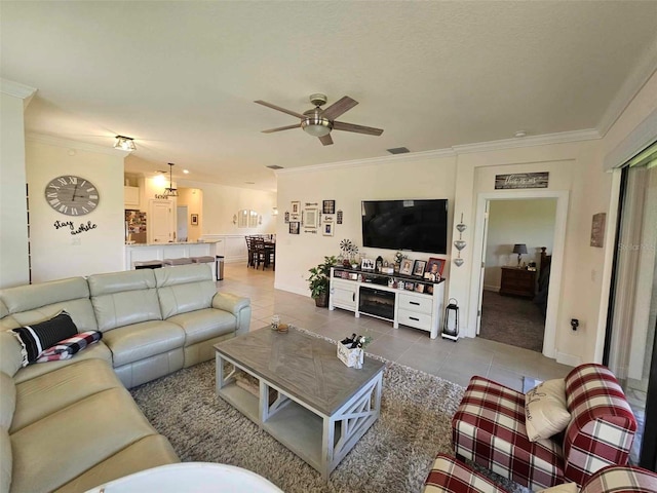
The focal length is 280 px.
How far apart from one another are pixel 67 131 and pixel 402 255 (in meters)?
5.24

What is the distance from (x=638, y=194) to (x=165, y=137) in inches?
205

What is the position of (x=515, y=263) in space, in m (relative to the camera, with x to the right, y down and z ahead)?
(4.39, 0.40, 6.57)

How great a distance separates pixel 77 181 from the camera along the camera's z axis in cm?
451

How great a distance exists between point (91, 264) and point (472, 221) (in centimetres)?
611

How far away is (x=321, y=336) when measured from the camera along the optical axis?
381 centimetres

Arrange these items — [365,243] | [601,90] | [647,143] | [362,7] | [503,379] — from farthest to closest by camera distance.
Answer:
[365,243] > [503,379] > [601,90] > [647,143] > [362,7]

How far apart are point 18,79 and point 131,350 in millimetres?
2544

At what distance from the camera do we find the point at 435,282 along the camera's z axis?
3938 mm

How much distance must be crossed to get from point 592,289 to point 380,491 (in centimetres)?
283

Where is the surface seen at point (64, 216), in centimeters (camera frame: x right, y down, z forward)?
(-417, -48, 442)

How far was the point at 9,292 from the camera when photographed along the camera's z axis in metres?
2.25

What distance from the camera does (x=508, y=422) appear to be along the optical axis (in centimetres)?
164

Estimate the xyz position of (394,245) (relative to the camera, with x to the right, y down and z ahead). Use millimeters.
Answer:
(1079, -8, 4562)

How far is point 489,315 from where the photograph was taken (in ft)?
16.2

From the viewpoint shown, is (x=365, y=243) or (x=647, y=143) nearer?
(x=647, y=143)

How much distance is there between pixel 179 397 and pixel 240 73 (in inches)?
107

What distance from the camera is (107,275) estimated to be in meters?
2.84

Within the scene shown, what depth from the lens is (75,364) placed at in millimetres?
2025

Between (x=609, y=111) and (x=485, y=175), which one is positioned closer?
(x=609, y=111)

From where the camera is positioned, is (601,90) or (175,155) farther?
(175,155)

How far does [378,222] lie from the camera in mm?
4680

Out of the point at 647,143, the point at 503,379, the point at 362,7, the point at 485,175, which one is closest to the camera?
the point at 362,7
